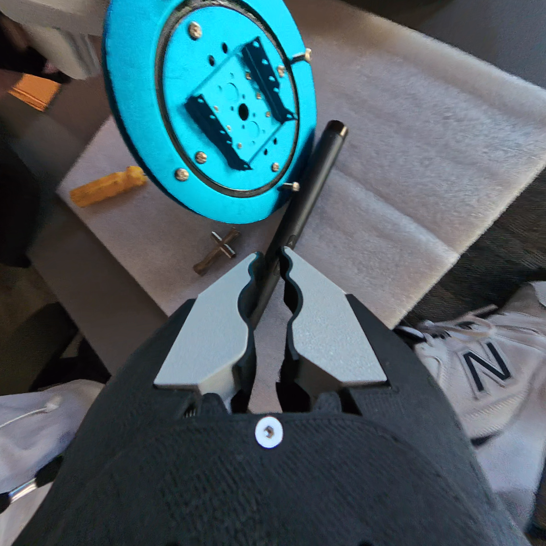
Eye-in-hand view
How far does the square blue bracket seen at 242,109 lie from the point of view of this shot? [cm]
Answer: Approximately 12.8 cm.
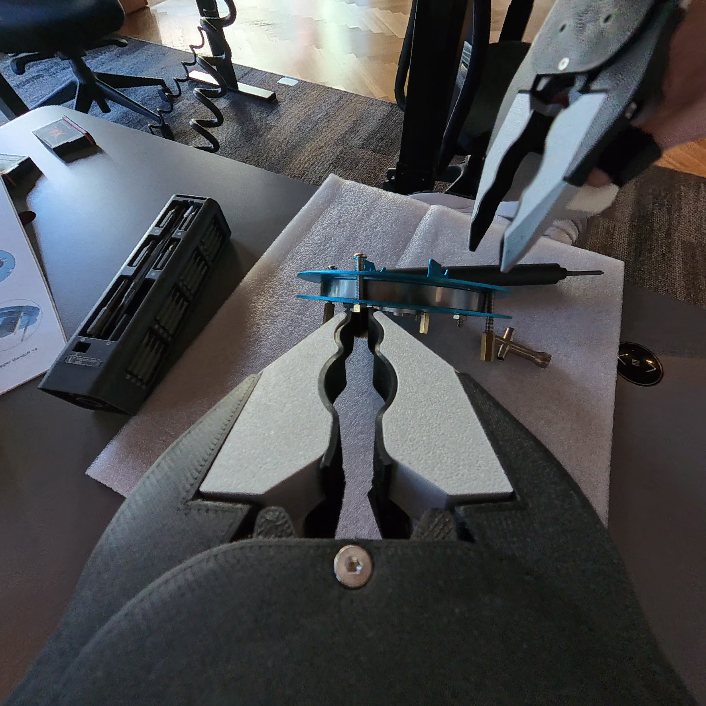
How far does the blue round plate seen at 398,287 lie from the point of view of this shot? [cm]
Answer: Approximately 13.8 cm.
